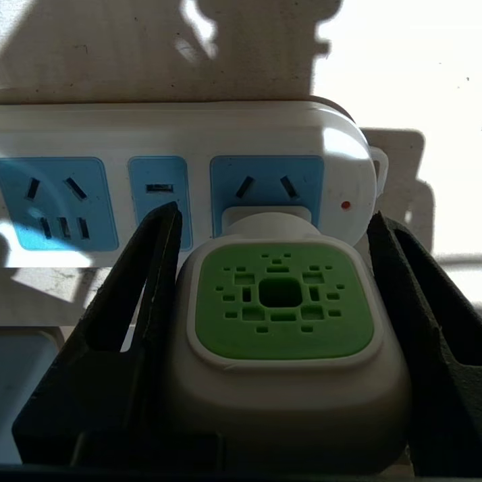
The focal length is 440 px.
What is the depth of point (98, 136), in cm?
14.5
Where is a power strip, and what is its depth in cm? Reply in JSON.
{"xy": [61, 170], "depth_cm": 15.0}
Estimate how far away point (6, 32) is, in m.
0.16
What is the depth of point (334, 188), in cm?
14.5
